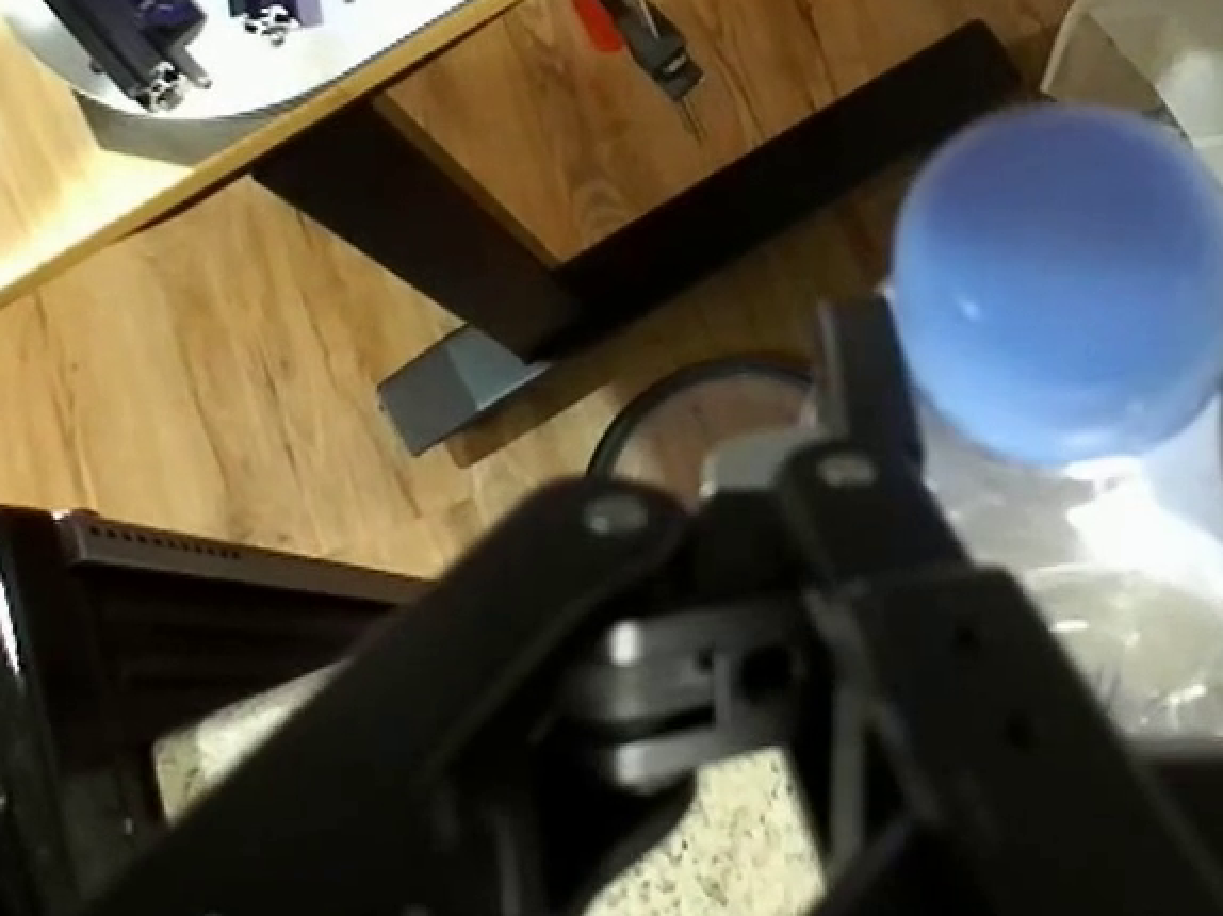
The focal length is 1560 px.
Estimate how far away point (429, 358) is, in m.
1.514
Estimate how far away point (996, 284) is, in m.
0.145
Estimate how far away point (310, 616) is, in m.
0.813
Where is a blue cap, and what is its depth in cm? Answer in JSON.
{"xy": [1064, 280], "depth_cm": 14.5}
